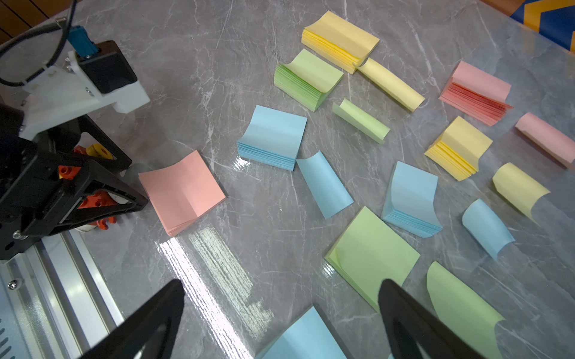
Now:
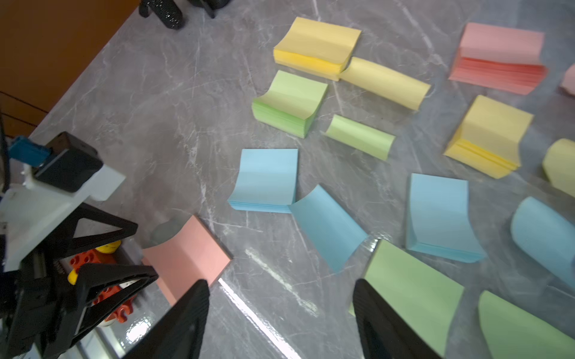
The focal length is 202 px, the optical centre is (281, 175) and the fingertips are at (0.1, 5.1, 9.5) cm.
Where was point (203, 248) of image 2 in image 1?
[200, 182]
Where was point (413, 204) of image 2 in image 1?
[393, 184]
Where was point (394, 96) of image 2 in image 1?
[397, 97]
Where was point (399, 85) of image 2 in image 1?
[401, 90]
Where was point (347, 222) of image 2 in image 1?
[338, 188]
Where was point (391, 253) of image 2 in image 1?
[369, 219]
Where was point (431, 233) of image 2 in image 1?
[405, 206]
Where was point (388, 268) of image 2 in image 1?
[364, 231]
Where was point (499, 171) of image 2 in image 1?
[461, 175]
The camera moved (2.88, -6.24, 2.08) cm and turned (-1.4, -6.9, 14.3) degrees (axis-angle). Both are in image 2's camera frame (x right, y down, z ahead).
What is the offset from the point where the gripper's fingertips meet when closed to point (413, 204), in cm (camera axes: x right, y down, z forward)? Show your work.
Match in image 1: (393, 184)
Lens distortion: small
Without the rotation = (393, 184) rotated by (1.4, 6.9, -14.3) degrees = (425, 146)
Disparity in y = 146 - 204 = -58 px
Pixels from centre = 146 - 175 = -29 px
Depth = (focal length × move down - pixels from centre × move ahead) / disparity = (202 × (-6.24) - (-29) × 2.08) / (-58) = (-1260.48 - (-60.32)) / (-58) = -1200.16 / (-58) = 20.7 cm
Right of the camera ≈ 13.6 cm
Down from the camera ≈ 2.8 cm
From the fingertips = (right, down, depth) - fingertips = (13.6, 2.8, 20.7) - (0.1, 5.1, 9.5) = (13.5, -2.3, 11.2) cm
Would closing now pinch that exact spot? no
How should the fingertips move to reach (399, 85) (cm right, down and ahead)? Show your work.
Match in image 1: (401, 90)
Lens distortion: small
Without the rotation = (401, 90) rotated by (1.4, 6.9, -14.3) degrees = (410, 44)
Disparity in y = 44 - 85 = -41 px
Pixels from centre = 44 - 175 = -131 px
Depth = (focal length × move down - pixels from centre × move ahead) / disparity = (202 × (-6.24) - (-131) × 2.08) / (-41) = (-1260.48 - (-272.48)) / (-41) = -988 / (-41) = 24.1 cm
Right of the camera ≈ 14.1 cm
Down from the camera ≈ -10.0 cm
From the fingertips = (right, down, depth) - fingertips = (14.1, -10.0, 24.1) - (0.1, 5.1, 9.5) = (14.0, -15.1, 14.6) cm
Would closing now pinch that exact spot? no
